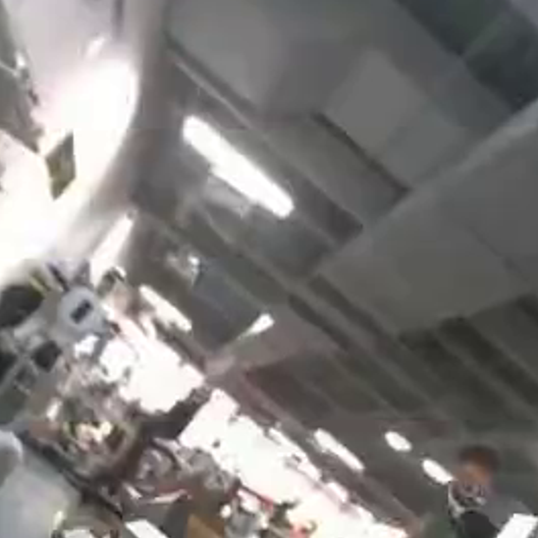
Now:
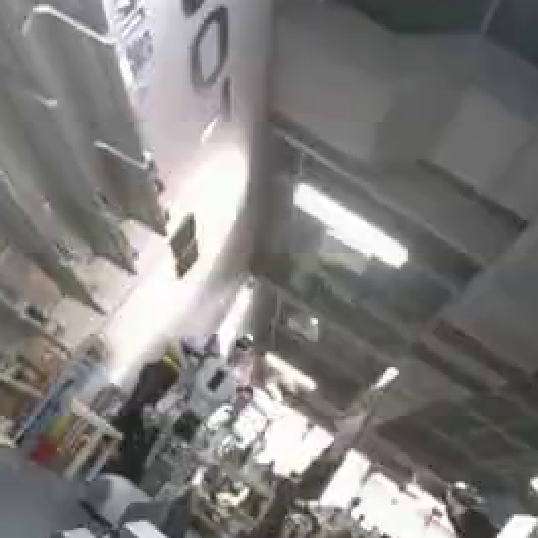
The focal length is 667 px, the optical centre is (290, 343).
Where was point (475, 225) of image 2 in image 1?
[360, 185]
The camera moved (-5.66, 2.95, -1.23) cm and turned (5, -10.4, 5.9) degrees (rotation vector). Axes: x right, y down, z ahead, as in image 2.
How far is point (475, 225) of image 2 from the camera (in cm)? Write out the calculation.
In image 1: (360, 185)
Lens distortion: small
With the camera's turn undone = (360, 185) rotated by (-5, 10.4, -5.9) degrees = (469, 228)
Disparity in x = 469 − 475 = -6 px, too small to triangulate
Depth ≈ 537.0 cm
